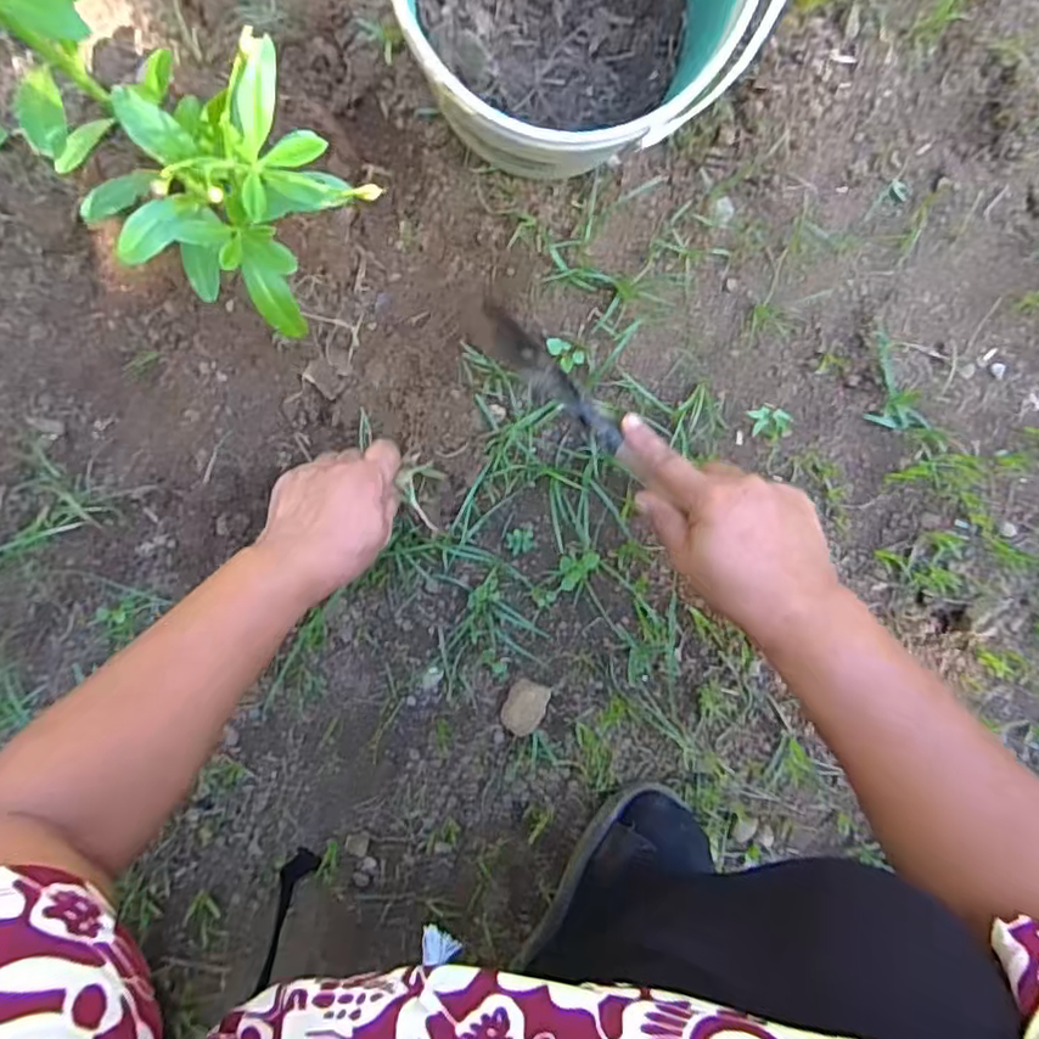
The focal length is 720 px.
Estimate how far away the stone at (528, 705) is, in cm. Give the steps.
Opposite edges: (537, 683), (514, 736)
Physical span ~ 4.6 cm
Span in pixels = sqrt((537 - 514)**2 + (736 - 683)**2) = 58 px
Distance from the camera = focal length * physical span / span in pixels = 720 * 4.6 / 58 = 57.1 cm
